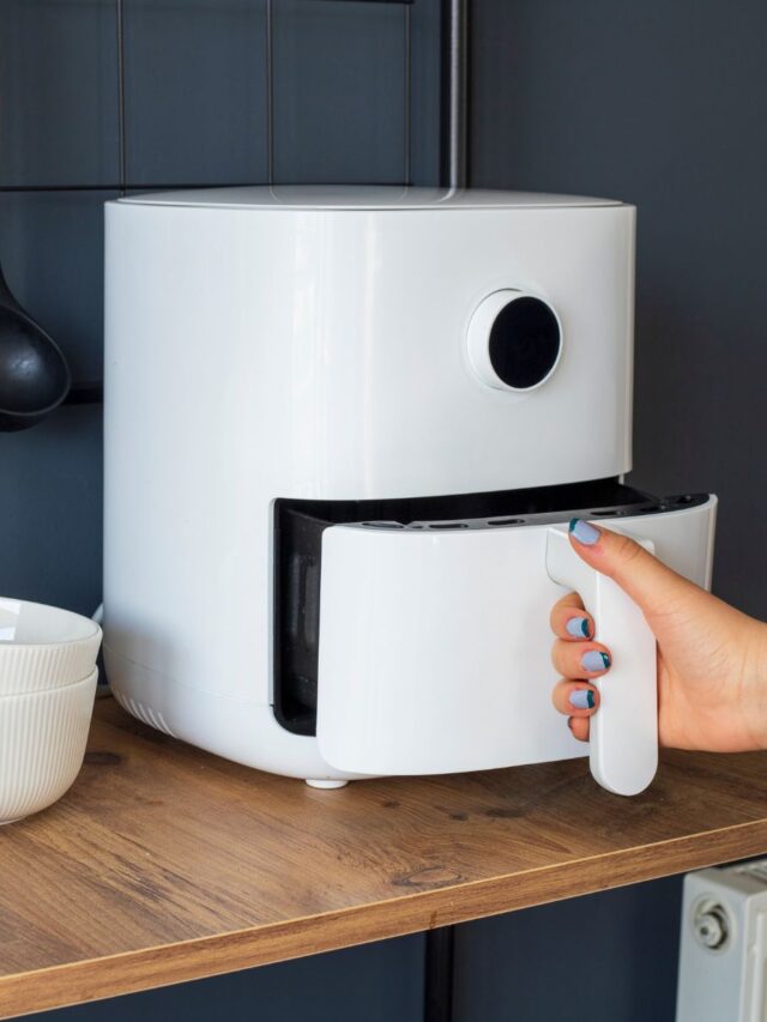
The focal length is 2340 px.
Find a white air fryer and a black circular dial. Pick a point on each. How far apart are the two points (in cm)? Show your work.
White air fryer: pixel (373, 476), depth ~ 116.1 cm
Black circular dial: pixel (524, 343), depth ~ 117.0 cm
Offset across the image ~ 10.1 cm
Depth offset = 117.0 - 116.1 = 0.9 cm
Distance = sqrt(offset across the image**2 + depth offset**2) = sqrt(10.1**2 + 0.9**2) = 10.1 cm
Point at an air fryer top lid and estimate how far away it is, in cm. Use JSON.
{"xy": [360, 199], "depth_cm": 118.9}
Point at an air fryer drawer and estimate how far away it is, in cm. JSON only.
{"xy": [432, 522], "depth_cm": 115.5}
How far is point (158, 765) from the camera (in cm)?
125.9
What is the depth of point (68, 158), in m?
1.405
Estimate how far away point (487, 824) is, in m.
1.189
